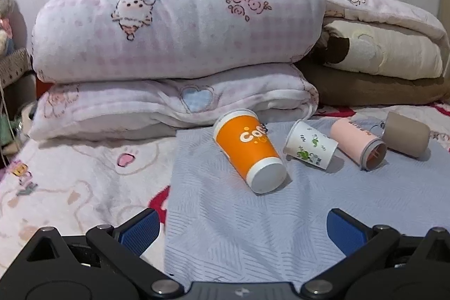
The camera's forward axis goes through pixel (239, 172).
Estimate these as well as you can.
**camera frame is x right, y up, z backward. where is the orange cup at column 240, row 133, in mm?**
(-1, 24, -402)

